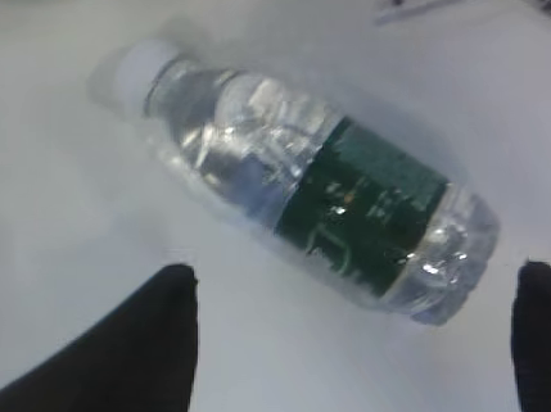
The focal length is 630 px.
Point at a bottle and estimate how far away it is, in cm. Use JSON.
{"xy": [397, 236], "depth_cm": 24.9}
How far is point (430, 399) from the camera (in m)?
0.294
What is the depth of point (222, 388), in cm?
29.1
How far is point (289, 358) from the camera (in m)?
0.294
